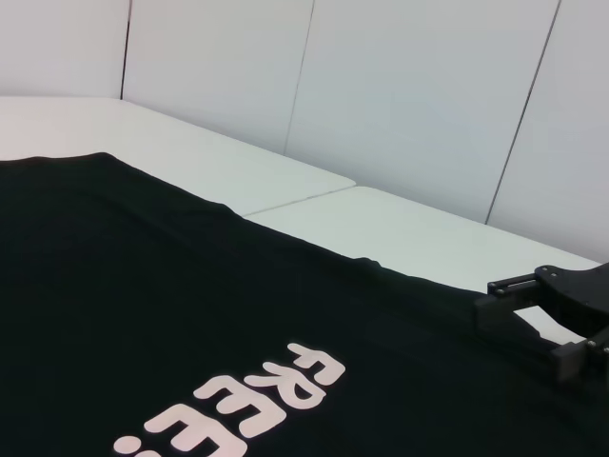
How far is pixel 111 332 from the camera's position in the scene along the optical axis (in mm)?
390

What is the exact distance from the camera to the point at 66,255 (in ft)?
1.57

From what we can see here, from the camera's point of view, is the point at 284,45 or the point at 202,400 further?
the point at 284,45

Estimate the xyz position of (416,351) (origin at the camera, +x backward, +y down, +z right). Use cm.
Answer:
(-44.9, 9.2, 9.1)

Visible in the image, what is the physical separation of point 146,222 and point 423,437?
34.8 cm

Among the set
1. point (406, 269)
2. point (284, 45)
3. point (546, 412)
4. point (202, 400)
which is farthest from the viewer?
point (284, 45)

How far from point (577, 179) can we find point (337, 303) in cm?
49.2

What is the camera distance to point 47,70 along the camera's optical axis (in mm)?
1034

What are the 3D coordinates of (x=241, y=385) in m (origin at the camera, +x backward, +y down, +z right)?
(-0.367, 0.096, -0.036)

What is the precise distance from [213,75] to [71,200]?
0.53 metres

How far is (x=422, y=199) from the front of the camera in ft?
3.02

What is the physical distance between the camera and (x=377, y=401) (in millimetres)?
380

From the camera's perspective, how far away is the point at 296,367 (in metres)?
0.40

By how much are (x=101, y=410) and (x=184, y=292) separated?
15.2 centimetres

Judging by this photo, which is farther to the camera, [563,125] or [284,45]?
[284,45]

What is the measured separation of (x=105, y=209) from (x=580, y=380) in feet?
1.50

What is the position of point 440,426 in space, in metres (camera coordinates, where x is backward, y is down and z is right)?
(-0.370, 0.123, 0.090)

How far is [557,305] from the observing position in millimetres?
426

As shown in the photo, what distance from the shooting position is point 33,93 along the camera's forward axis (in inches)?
40.65

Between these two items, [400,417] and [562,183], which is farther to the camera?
[562,183]

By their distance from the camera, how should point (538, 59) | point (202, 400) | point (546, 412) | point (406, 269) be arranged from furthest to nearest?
point (538, 59)
point (406, 269)
point (546, 412)
point (202, 400)

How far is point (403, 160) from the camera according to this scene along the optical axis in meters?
0.92

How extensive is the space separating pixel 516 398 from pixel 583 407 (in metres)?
0.05
